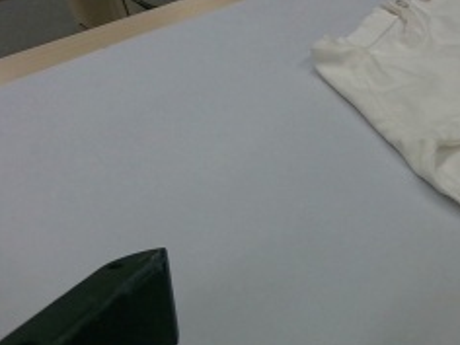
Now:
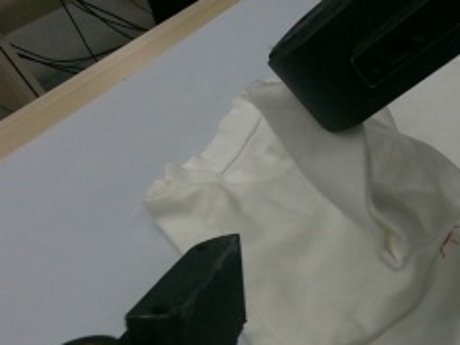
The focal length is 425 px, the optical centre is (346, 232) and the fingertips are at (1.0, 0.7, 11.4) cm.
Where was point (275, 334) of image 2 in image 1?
[406, 128]
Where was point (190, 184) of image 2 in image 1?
[344, 46]
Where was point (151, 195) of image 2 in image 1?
[316, 46]
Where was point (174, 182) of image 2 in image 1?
[332, 44]
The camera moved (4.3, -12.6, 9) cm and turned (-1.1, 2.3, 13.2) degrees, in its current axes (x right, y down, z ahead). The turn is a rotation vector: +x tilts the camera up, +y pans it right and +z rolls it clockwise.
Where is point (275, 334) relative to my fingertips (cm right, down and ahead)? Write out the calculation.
Match in image 1: (406, 128)
Lens distortion: small
With the camera's turn undone = (406, 128) rotated by (1.1, -2.3, -13.2) degrees = (363, 111)
Shift in y = 111 - 334 = -223 px
Pixels from centre = 111 - 232 = -121 px
Depth = (focal length × move down - pixels from centre × move ahead) / shift = (425 × (-12.6) - (-121) × 9) / (-223) = (-5355 - (-1089)) / (-223) = -4266 / (-223) = 19.1 cm
Right of the camera = (x - centre x) × depth / focal length = (275 - 346) × 19.1 / 425 = -3.2 cm
Down from the camera = (y - centre y) × depth / focal length = (334 - 232) × 19.1 / 425 = 4.6 cm
From the fingertips = (right, down, depth) - fingertips = (-3.2, 4.6, 19.1) - (1.0, 0.7, 11.4) = (-4.2, 3.9, 7.7) cm
Is that point where the fingertips would close? no
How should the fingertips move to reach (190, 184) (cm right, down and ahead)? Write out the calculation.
Match in image 1: (344, 46)
Lens distortion: small
With the camera's turn undone = (344, 46) rotated by (1.1, -2.3, -13.2) degrees = (283, 43)
Shift in y = 43 - 184 = -141 px
Pixels from centre = 43 - 232 = -189 px
Depth = (focal length × move down - pixels from centre × move ahead) / shift = (425 × (-12.6) - (-189) × 9) / (-141) = (-5355 - (-1701)) / (-141) = -3654 / (-141) = 25.9 cm
Right of the camera = (x - centre x) × depth / focal length = (190 - 346) × 25.9 / 425 = -9.5 cm
Down from the camera = (y - centre y) × depth / focal length = (184 - 232) × 25.9 / 425 = -2.9 cm
From the fingertips = (right, down, depth) - fingertips = (-9.5, -2.9, 25.9) - (1.0, 0.7, 11.4) = (-10.5, -3.6, 14.5) cm
Is that point where the fingertips would close? no
